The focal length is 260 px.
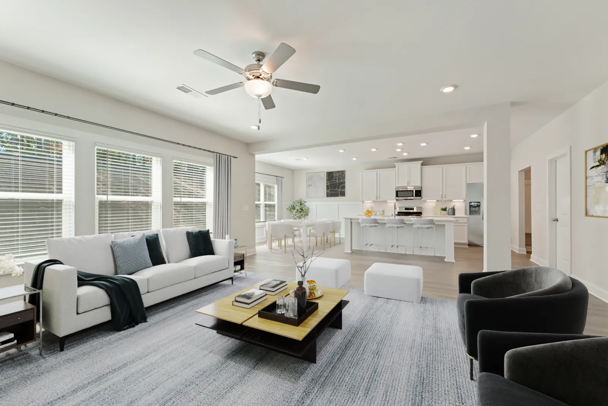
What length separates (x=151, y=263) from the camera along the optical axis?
134 inches

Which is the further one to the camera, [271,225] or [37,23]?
[271,225]

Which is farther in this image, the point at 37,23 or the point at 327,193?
the point at 327,193

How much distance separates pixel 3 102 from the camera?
2.80 m

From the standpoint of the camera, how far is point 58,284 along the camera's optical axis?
223cm

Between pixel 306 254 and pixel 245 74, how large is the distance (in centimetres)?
479

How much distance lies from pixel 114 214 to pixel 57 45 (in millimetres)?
2238

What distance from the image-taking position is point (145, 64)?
289 cm

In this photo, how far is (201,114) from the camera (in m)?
4.47

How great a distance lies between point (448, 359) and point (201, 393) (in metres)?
1.88

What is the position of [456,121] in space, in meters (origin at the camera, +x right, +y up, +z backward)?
(2.45, 1.31, -4.23)

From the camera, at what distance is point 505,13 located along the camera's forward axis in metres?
2.08

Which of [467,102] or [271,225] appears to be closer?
[467,102]

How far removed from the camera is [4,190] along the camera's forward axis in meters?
2.90

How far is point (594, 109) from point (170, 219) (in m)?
6.54

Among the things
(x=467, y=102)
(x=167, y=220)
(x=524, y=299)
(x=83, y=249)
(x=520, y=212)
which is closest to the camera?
(x=524, y=299)

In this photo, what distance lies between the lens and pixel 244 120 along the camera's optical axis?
4734 mm

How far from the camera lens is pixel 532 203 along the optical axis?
19.1 feet

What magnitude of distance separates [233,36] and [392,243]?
5.80 m

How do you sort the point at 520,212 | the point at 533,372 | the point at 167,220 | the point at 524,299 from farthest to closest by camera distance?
the point at 520,212, the point at 167,220, the point at 524,299, the point at 533,372

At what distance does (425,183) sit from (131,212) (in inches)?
311

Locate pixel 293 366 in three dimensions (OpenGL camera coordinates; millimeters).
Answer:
(-84, -1260, -2031)

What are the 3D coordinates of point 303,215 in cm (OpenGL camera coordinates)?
(-4, -47, -1016)
